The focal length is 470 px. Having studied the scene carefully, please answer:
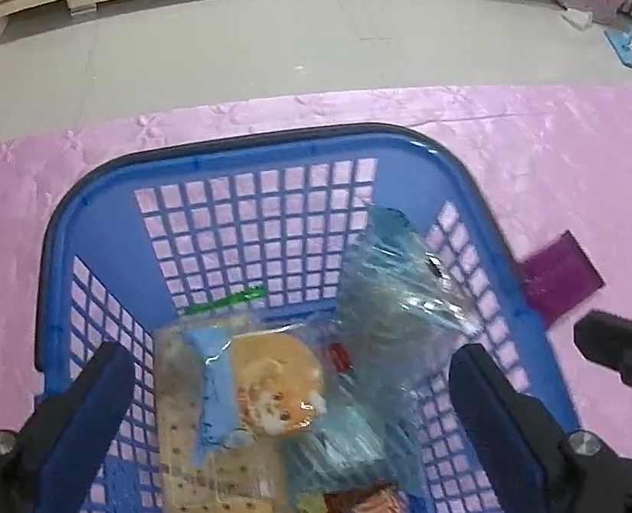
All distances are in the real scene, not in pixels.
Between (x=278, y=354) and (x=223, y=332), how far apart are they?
29mm

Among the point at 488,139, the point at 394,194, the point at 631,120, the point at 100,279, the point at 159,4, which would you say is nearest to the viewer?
the point at 100,279

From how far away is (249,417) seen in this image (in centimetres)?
19.1

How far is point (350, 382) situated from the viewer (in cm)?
22.9

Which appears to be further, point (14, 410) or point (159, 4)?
point (159, 4)

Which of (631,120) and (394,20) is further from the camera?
(394,20)

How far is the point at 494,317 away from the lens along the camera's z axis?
17.4 centimetres

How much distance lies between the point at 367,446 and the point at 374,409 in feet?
0.063

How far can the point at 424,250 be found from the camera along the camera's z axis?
21.0 cm

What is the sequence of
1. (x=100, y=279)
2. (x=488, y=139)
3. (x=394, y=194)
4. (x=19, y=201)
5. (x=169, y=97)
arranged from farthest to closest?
(x=169, y=97)
(x=488, y=139)
(x=19, y=201)
(x=394, y=194)
(x=100, y=279)

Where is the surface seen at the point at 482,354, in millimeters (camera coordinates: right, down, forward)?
(39, 24, 105)

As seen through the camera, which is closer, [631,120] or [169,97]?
[631,120]

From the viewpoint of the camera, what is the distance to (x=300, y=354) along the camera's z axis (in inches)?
8.49

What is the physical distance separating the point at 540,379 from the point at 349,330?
0.102m

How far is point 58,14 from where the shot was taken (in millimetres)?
1238

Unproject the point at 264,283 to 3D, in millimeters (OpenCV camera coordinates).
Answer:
(-30, 16, 270)

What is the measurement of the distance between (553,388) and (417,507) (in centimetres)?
13.0

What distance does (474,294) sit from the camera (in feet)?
0.614

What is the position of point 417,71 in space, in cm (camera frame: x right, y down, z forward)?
(27.5, -48.3, 114.8)

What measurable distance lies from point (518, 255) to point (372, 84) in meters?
0.885

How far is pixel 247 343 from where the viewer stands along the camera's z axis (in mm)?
214

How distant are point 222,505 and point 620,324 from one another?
0.586 ft

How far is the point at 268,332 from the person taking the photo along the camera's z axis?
0.222m
